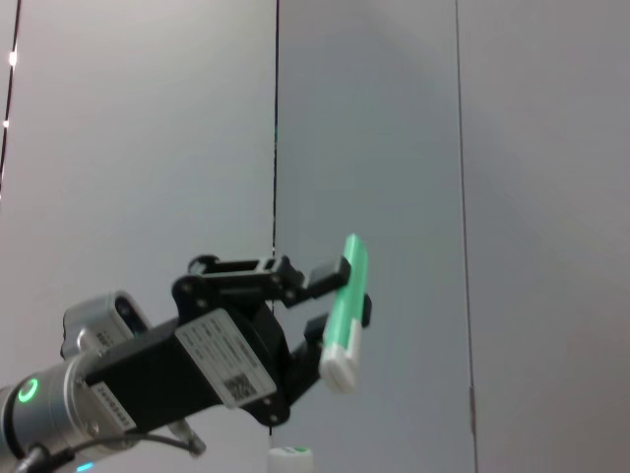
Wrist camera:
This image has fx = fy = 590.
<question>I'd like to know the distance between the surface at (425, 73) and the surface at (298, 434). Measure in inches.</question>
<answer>21.2</answer>
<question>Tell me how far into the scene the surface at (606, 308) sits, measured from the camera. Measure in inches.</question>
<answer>20.8</answer>
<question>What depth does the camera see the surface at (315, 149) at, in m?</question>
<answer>0.931</answer>
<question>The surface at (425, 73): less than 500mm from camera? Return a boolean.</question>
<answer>false</answer>
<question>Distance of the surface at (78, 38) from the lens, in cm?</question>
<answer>86.5</answer>
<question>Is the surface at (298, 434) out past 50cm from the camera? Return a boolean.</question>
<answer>true</answer>
